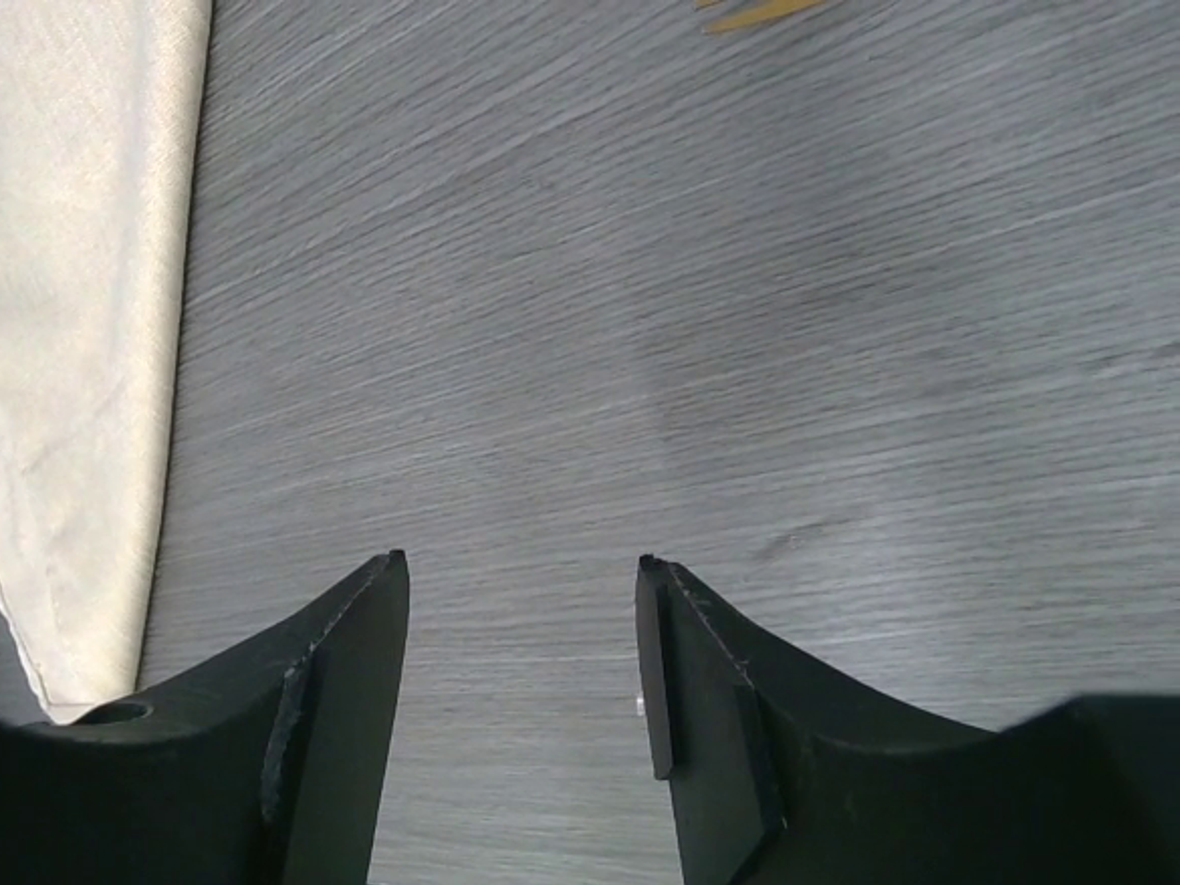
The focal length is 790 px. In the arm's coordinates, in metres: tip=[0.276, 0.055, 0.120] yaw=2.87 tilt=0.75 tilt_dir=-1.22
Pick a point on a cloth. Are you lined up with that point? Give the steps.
Cloth: pixel (43, 115)
Spot straight below the gripper: (697, 455)
Offset right in the image ≈ -0.288 m
Offset up in the image ≈ 0.113 m
Image right, in the arm's axes = (cos(yaw), sin(yaw)) = (cos(2.87), sin(2.87)) = (-0.963, 0.268)
Image up, in the arm's axes = (-sin(yaw), cos(yaw)) = (-0.268, -0.963)
Move = offset right × image right + offset up × image up = -0.288 × (-0.963, 0.268) + 0.113 × (-0.268, -0.963) = (0.247, -0.186) m
Goal = tip + move = (0.276, 0.055) + (0.247, -0.186) = (0.523, -0.131) m
Distance to move = √(0.247² + (-0.186)²) = 0.309 m
Lined up (within 0.02 m)? 0.309 ≥ 0.02, so no
